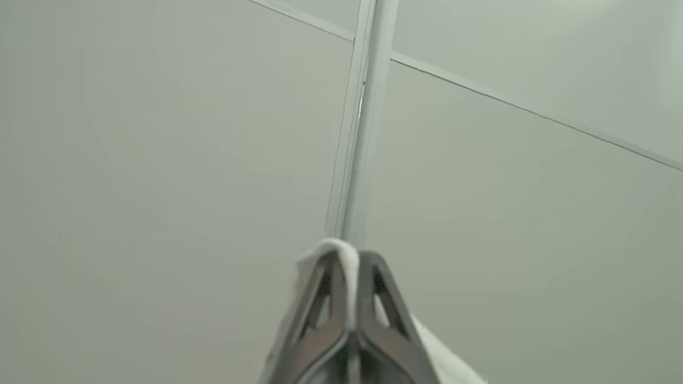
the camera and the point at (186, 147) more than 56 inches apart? No.
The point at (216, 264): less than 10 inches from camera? No.
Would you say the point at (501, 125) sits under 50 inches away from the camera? Yes.
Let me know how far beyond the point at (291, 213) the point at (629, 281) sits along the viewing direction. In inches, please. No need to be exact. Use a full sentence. The extra depth of the point at (629, 281) over the point at (291, 213) is 7 inches.
